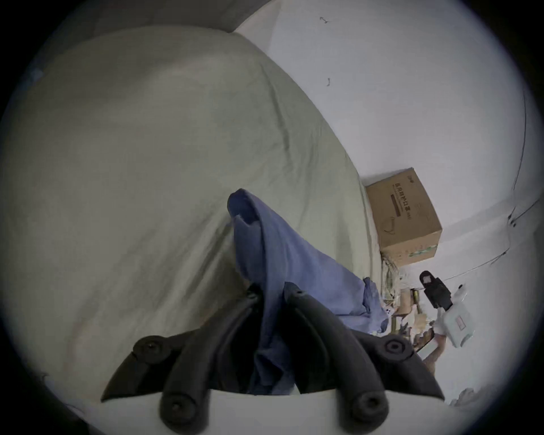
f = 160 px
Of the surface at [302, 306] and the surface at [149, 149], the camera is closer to the surface at [302, 306].
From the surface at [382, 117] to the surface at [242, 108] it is 103.9 centimeters.
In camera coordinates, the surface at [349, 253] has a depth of 39.5 centimeters.
